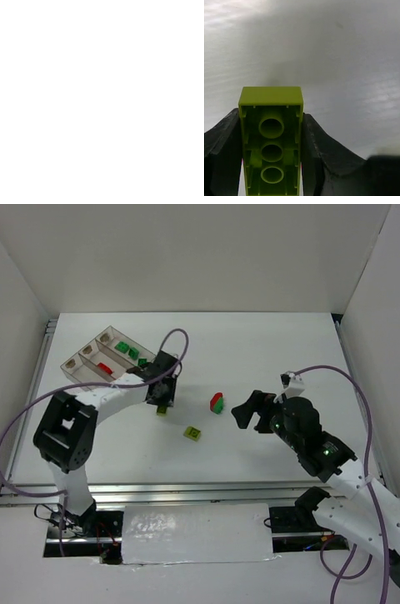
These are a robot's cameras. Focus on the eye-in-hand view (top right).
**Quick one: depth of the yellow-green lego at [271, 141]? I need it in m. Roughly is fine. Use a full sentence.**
The depth of the yellow-green lego at [271, 141] is 0.13 m.

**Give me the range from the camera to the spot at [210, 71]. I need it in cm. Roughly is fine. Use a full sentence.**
The spot at [210, 71] sits 17 cm from the camera.

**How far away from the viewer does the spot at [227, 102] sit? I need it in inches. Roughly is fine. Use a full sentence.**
In camera coordinates, the spot at [227, 102] has a depth of 7 in.

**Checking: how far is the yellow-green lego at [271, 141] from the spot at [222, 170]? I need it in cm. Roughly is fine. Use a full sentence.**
As the crow flies, the yellow-green lego at [271, 141] to the spot at [222, 170] is 5 cm.

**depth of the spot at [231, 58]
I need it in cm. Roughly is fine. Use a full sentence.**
The spot at [231, 58] lies at roughly 17 cm from the camera.

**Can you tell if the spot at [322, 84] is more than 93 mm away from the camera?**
Yes.

